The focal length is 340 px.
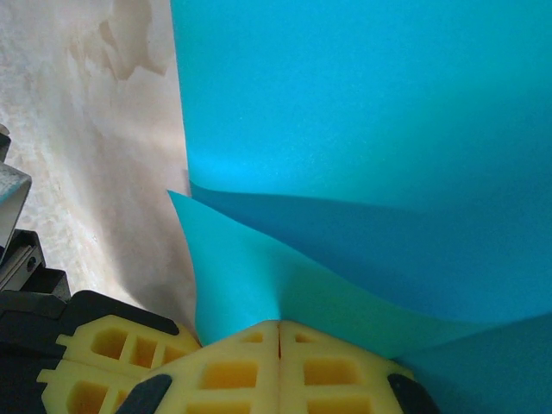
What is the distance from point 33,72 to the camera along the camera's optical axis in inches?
7.79

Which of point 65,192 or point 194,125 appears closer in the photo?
point 194,125

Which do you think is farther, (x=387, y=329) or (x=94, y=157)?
(x=94, y=157)

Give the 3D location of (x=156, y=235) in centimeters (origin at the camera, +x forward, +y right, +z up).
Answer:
(13.6, -4.8, -1.0)

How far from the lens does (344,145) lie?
65 millimetres

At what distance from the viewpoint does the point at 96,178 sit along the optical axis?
0.17 metres

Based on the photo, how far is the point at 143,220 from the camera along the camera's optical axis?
14.1 cm

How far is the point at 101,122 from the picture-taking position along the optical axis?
0.14 metres

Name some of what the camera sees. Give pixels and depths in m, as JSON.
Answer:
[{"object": "paper", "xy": [250, 267], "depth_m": 0.096}]

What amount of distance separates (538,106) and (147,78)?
0.343 feet

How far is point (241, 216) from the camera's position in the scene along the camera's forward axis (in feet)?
0.30

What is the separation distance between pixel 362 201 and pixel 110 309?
0.333 ft

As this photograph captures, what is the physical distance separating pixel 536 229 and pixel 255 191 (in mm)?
58

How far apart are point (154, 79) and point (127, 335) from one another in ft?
0.29

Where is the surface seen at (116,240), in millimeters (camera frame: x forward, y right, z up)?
(171, -81, -15)

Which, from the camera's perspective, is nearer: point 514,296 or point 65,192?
point 514,296

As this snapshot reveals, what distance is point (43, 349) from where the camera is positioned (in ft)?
0.33

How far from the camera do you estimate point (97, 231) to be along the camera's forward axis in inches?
7.55
